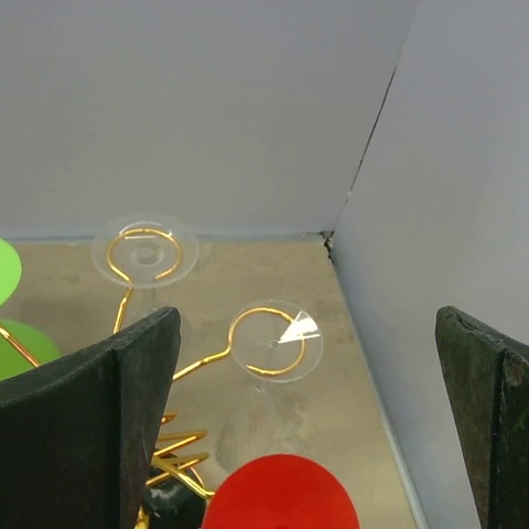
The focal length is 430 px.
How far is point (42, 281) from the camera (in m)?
0.605
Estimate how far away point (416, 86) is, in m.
0.552
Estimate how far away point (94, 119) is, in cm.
55.0
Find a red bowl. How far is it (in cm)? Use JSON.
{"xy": [280, 490], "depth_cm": 21.3}
